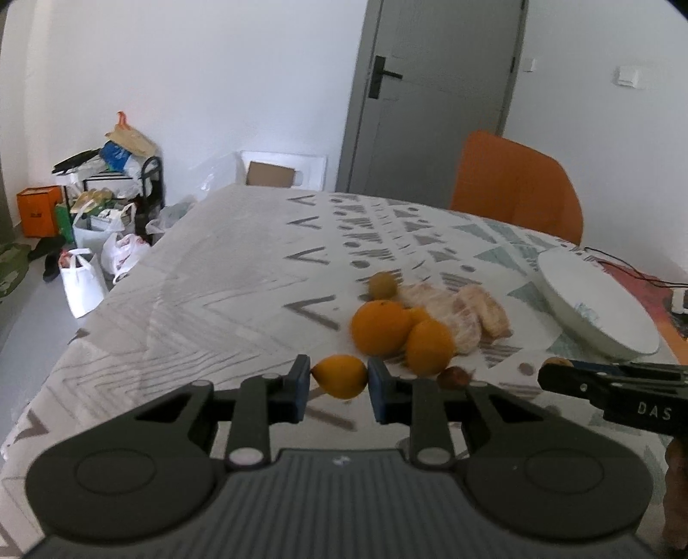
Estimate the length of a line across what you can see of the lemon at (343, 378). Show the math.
Actual size ≈ 2.1 cm
Edge pixels: (329, 357), (355, 396)
Apparent size = √((355 − 329)² + (396 − 357)²) = 47 px
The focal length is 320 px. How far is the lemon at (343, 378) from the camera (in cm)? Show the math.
Depth = focal length × actual size / apparent size = 320 × 2.1 / 47 = 14.3 cm
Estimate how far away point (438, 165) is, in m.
1.616
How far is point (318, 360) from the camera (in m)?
0.214
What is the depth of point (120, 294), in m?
0.228
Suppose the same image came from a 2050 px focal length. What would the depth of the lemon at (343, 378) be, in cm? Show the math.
Depth = focal length × actual size / apparent size = 2050 × 2.1 / 47 = 91.6 cm
